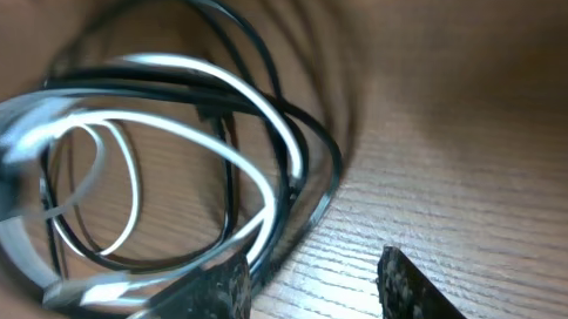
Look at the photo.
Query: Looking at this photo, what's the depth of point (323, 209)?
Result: 18.5 cm
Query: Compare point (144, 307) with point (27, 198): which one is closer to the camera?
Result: Point (144, 307)
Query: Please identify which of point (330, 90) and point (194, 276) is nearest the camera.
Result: Point (330, 90)
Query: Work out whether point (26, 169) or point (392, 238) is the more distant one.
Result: Point (26, 169)
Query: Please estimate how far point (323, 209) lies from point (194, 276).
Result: 9.1 cm
